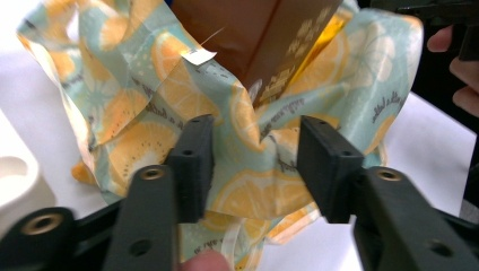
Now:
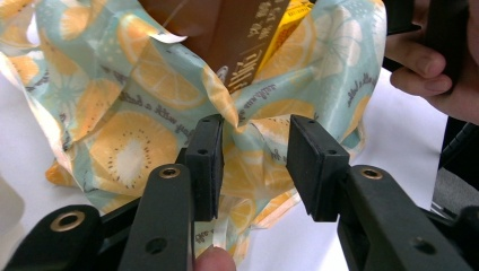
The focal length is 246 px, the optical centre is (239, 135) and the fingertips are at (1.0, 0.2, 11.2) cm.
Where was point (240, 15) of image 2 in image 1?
[282, 34]
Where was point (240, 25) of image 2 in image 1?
[280, 43]
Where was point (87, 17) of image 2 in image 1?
[125, 28]
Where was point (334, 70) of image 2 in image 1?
[363, 83]
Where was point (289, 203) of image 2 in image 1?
[305, 221]
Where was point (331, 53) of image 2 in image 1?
[362, 67]
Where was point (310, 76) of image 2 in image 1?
[340, 92]
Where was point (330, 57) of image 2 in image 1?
[360, 70]
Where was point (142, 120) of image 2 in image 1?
[163, 133]
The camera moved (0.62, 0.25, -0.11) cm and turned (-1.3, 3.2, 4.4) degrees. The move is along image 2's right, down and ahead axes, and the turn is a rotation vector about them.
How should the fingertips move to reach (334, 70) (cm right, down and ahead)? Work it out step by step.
Match in image 1: (363, 83)
Lens distortion: small
With the camera's turn undone = (363, 83) rotated by (1.3, -3.2, -4.4) degrees = (342, 70)
Disparity in x = 342 − 334 = 8 px, too small to triangulate
Depth by eye ≈ 12.5 cm
Right of the camera = (x − centre x) × depth ÷ focal length = (334 − 239) × 12.5 ÷ 246 = 4.8 cm
Down from the camera = (y − centre y) × depth ÷ focal length = (70 − 135) × 12.5 ÷ 246 = -3.3 cm
Offset = (right, down, depth) − fingertips = (4.8, -3.3, 12.5) − (1.0, 0.2, 11.2) = (3.8, -3.5, 1.3) cm
Between the fingers? no
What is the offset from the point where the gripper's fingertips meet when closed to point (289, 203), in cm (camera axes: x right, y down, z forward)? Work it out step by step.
Match in image 1: (305, 221)
Lens distortion: small
With the camera's turn undone = (305, 221) rotated by (1.3, -3.2, -4.4) degrees = (296, 209)
Disparity in x = 296 − 289 = 7 px, too small to triangulate
Depth by eye ≈ 18.2 cm
Right of the camera = (x − centre x) × depth ÷ focal length = (289 − 239) × 18.2 ÷ 246 = 3.7 cm
Down from the camera = (y − centre y) × depth ÷ focal length = (203 − 135) × 18.2 ÷ 246 = 5.0 cm
Offset = (right, down, depth) − fingertips = (3.7, 5.0, 18.2) − (1.0, 0.2, 11.2) = (2.7, 4.8, 7.0) cm
Between the fingers? no
